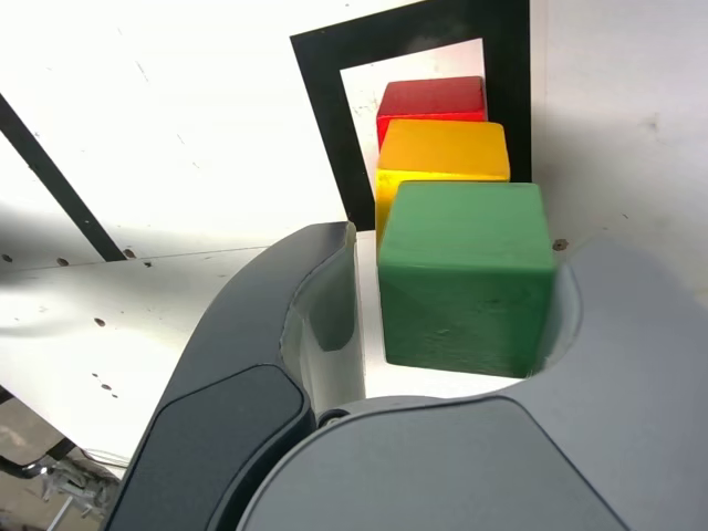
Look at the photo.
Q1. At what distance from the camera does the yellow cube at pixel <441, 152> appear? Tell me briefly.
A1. In this image, the depth of the yellow cube at pixel <441, 152> is roughly 13.9 cm.

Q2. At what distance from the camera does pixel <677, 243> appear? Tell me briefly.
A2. In this image, the depth of pixel <677, 243> is roughly 21.6 cm.

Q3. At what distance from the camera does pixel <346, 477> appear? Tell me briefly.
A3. In this image, the depth of pixel <346, 477> is roughly 5.4 cm.

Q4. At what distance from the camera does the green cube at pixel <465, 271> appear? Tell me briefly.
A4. In this image, the depth of the green cube at pixel <465, 271> is roughly 9.8 cm.

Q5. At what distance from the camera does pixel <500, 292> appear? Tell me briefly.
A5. In this image, the depth of pixel <500, 292> is roughly 9.9 cm.

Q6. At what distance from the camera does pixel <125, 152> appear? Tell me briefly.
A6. In this image, the depth of pixel <125, 152> is roughly 24.3 cm.

